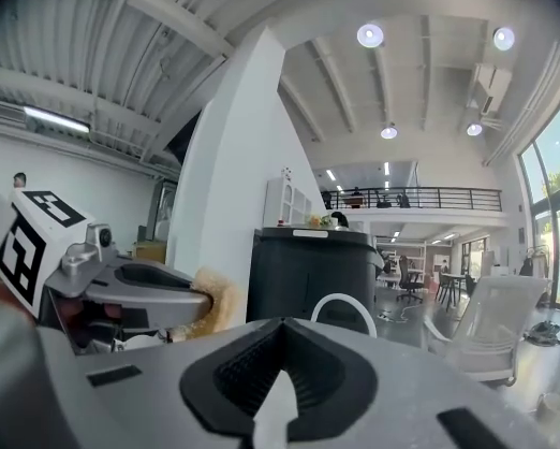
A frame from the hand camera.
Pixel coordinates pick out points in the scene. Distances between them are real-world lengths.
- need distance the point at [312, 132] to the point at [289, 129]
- 3.96 metres
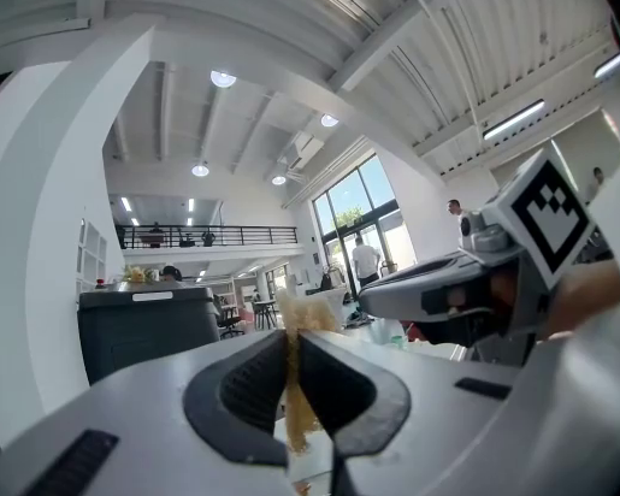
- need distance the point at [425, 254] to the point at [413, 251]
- 0.42 metres
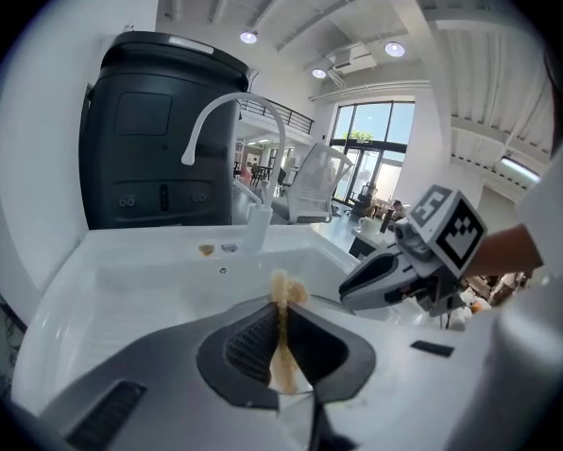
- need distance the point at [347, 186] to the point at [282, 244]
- 5.71 metres
